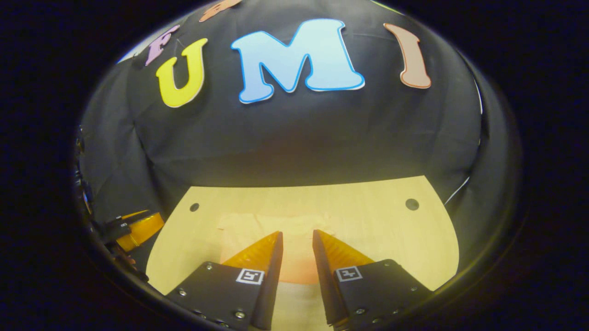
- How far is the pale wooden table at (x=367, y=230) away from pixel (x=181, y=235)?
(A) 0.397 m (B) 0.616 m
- B
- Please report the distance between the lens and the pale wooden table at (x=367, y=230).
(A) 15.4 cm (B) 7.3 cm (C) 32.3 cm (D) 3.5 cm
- C
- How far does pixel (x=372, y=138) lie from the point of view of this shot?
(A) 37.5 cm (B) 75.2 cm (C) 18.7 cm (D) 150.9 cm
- A
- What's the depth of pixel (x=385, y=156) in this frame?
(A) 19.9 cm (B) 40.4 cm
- B
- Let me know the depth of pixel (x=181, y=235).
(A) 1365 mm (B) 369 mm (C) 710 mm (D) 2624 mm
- B
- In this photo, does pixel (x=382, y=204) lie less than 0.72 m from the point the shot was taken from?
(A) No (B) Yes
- B
